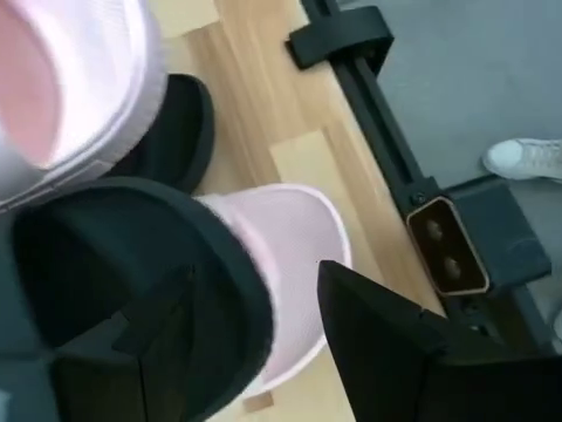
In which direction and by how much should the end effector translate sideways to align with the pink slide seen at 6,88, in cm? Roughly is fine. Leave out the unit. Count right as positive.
-9
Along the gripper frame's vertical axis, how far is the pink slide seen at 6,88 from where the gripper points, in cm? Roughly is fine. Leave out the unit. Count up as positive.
5
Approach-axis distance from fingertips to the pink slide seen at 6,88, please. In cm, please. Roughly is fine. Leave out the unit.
4
